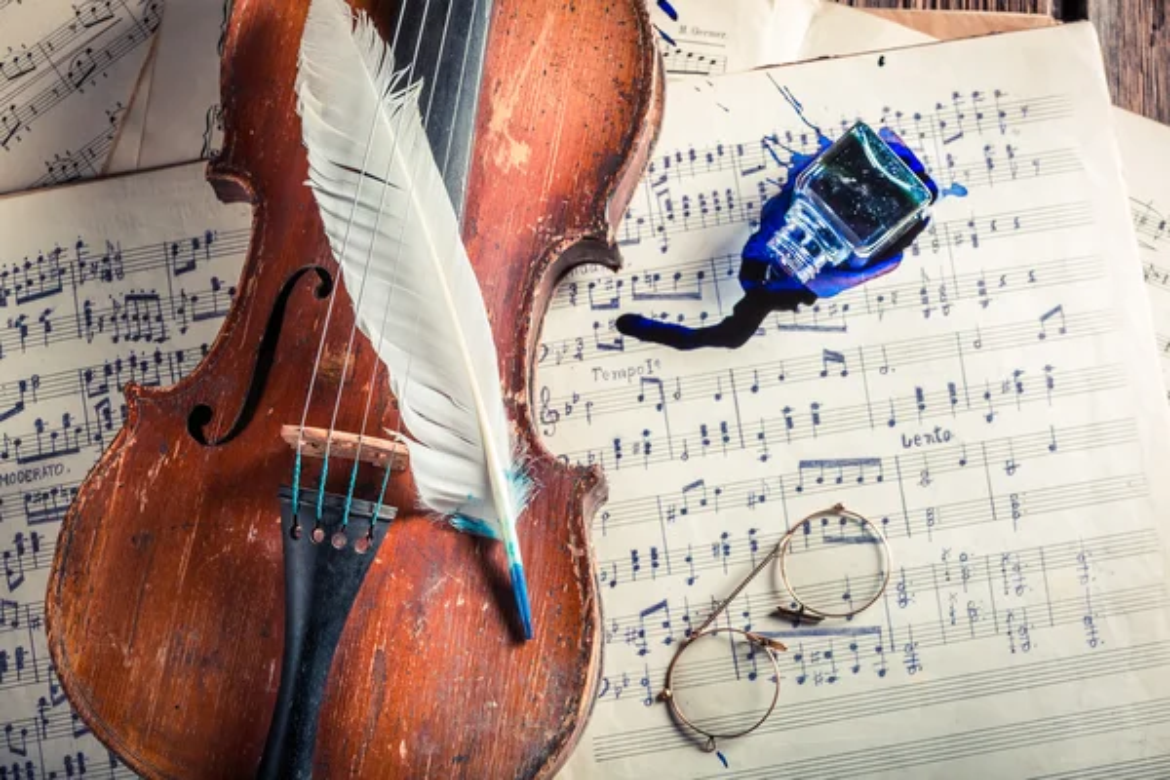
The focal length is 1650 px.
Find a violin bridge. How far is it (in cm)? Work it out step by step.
Location: (348, 445)
Endpoints: (281, 433), (408, 459)
Size in the image = √((408 - 281)² + (459 - 433)²) = 130 px
Actual size ≈ 4.3 cm
Depth = focal length × actual size / size in the image = 1650 × 4.3 / 130 = 54.6 cm
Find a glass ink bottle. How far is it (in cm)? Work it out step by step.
Location: (849, 207)
Endpoints: (777, 264), (903, 153)
Size in the image = √((903 - 777)² + (264 - 153)²) = 168 px
Actual size ≈ 6.5 cm
Depth = focal length × actual size / size in the image = 1650 × 6.5 / 168 = 63.8 cm
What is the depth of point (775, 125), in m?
0.663
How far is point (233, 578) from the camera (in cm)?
54.1
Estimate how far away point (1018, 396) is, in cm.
65.2
